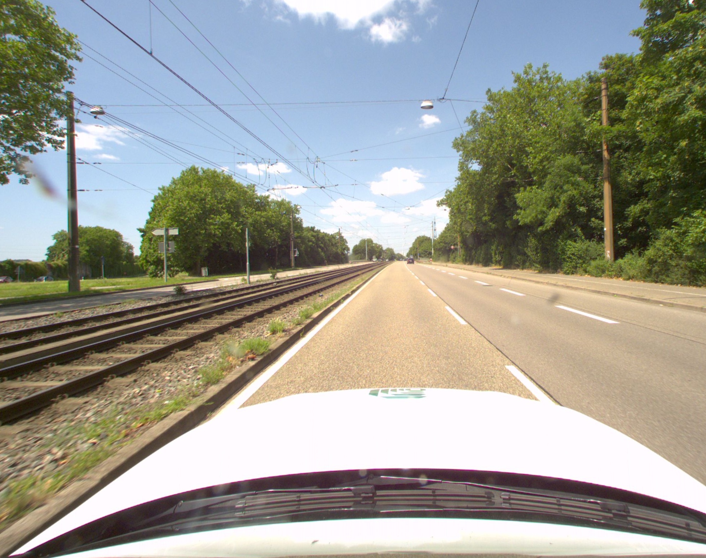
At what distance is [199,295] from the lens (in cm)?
1718

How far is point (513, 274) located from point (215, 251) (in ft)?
149

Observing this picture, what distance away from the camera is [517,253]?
3273 centimetres

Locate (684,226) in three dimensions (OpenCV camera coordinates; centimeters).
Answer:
(1382, -212, 1296)

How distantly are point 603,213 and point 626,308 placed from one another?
1434 cm

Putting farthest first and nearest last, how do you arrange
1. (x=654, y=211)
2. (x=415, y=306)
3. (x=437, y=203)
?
(x=437, y=203)
(x=654, y=211)
(x=415, y=306)

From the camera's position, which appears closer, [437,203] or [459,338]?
[459,338]

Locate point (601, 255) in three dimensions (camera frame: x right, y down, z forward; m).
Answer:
(15.60, -1.39, 20.17)

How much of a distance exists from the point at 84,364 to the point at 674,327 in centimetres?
1105

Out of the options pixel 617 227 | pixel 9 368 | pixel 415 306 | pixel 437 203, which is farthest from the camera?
pixel 437 203

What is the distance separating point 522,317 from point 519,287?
9.20m

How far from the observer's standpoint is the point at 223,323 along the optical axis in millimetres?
9521

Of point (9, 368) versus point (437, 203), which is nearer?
point (9, 368)

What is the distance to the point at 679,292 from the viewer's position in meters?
10.9

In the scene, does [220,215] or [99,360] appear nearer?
[99,360]

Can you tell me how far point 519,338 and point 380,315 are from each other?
3.82m

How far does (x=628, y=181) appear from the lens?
1880 cm

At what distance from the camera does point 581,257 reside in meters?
21.3

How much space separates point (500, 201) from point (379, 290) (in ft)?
82.0

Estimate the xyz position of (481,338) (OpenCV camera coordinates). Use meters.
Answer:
(2.43, 1.10, 6.36)

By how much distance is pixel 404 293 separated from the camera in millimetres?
14623

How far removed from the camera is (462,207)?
43439mm

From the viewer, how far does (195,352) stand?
6344mm
